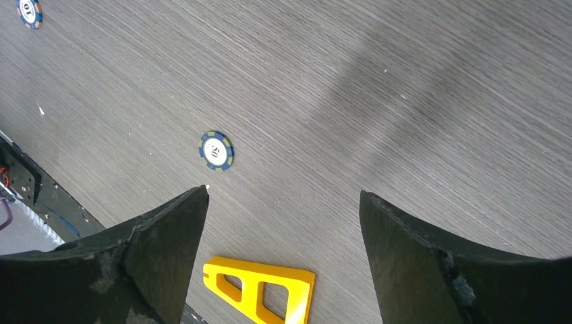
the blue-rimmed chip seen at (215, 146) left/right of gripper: Left
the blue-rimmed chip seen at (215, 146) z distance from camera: 281 mm
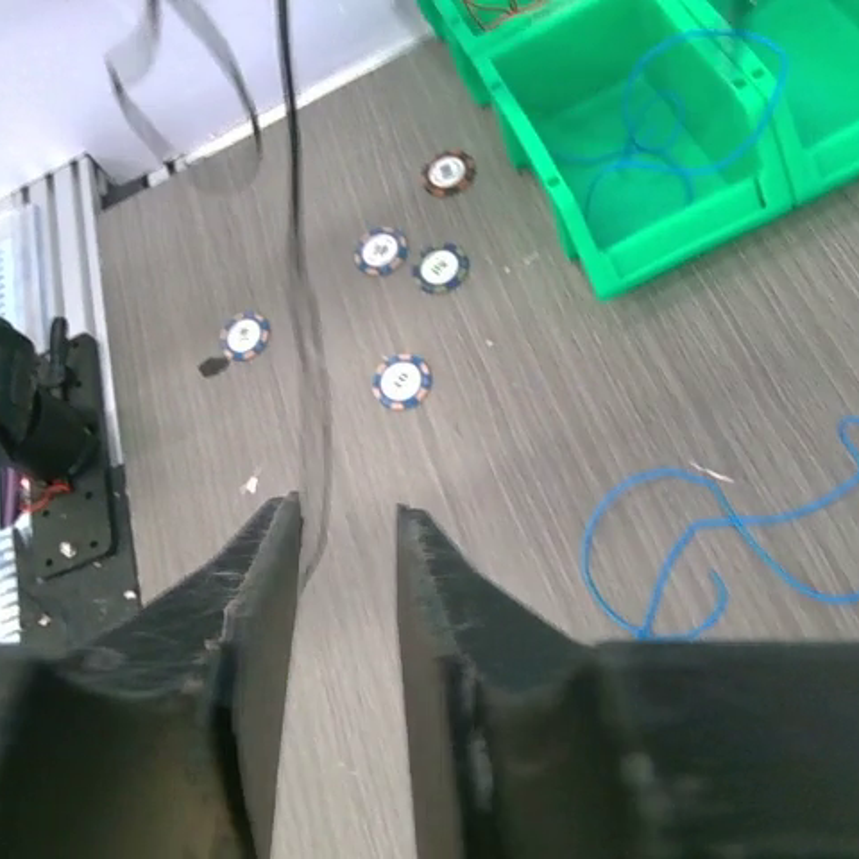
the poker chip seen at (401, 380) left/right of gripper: Right
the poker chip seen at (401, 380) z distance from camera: 525 mm
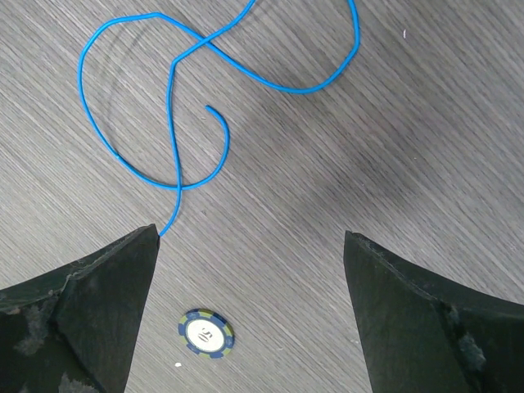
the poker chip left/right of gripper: Left
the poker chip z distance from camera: 238 mm
